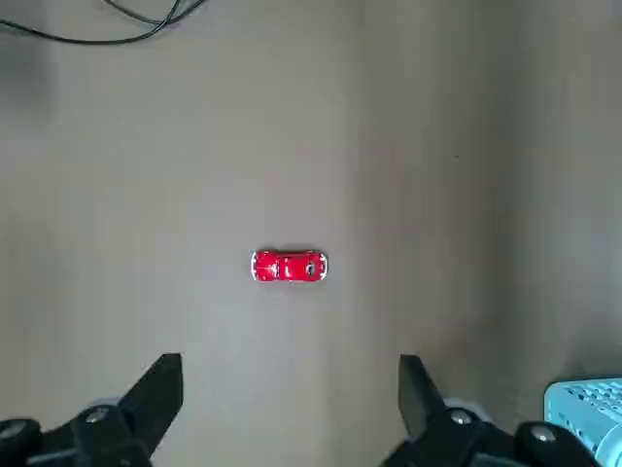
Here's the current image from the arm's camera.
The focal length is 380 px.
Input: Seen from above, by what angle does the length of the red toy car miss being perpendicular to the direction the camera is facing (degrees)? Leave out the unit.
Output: 0
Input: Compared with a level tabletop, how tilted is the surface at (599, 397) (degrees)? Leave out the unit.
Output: 84
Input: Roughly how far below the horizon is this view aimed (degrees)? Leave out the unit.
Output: 85
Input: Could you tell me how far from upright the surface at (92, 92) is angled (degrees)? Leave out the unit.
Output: 90
